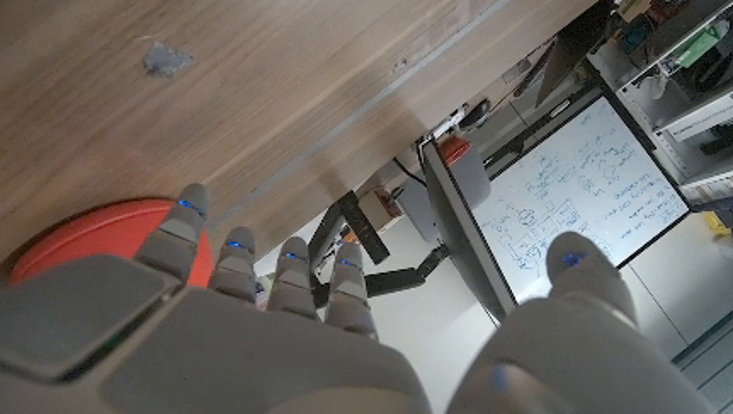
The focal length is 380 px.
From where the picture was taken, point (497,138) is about 80.0 inches away.
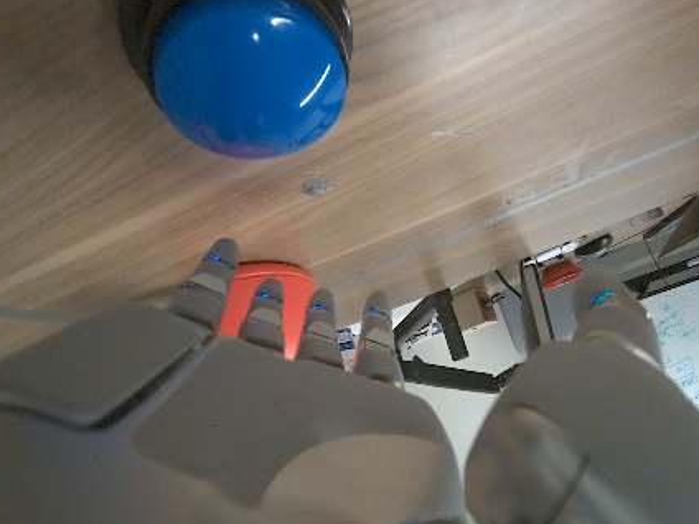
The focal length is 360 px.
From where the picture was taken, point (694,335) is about 59.3 inches away.
